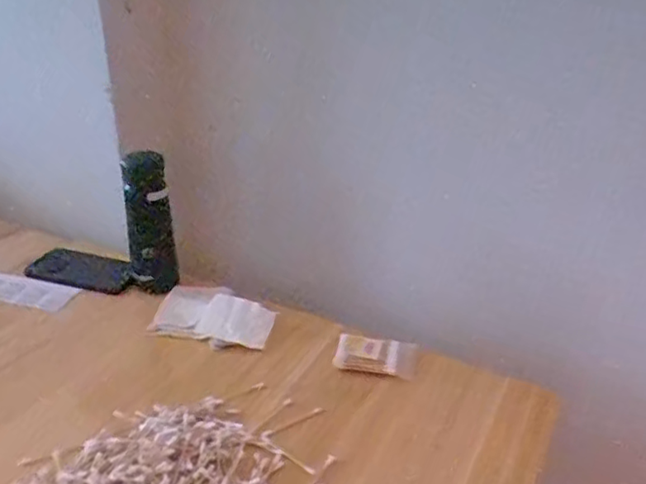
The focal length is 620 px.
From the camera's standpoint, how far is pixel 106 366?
2.438 feet

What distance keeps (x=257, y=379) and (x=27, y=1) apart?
617 mm

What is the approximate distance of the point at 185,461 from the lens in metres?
0.551

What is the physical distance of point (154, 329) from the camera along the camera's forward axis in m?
0.756

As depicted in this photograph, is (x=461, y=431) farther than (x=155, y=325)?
No

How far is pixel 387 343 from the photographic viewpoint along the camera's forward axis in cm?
67.7

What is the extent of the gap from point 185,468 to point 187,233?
428 millimetres

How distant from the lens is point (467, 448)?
0.608 meters

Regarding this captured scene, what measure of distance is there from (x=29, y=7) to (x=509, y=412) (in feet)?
2.663

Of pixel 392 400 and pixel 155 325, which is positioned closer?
pixel 392 400

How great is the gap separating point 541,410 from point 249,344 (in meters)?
0.319

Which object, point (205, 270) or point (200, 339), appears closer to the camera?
point (200, 339)

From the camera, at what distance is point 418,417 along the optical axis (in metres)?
0.619

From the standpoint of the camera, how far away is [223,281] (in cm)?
91.7

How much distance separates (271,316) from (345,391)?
0.441ft

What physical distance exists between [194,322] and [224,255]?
0.170m

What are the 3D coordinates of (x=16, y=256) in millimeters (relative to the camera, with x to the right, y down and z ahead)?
(-447, 21, 909)

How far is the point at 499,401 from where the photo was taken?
63.5 cm

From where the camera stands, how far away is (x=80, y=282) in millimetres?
812

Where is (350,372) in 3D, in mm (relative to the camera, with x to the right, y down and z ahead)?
(30, 140, 666)

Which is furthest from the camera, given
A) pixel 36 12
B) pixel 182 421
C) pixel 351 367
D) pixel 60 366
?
pixel 36 12

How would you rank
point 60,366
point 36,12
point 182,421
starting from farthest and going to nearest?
point 36,12, point 60,366, point 182,421

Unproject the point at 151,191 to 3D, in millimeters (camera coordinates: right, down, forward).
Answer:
(-209, -62, 758)
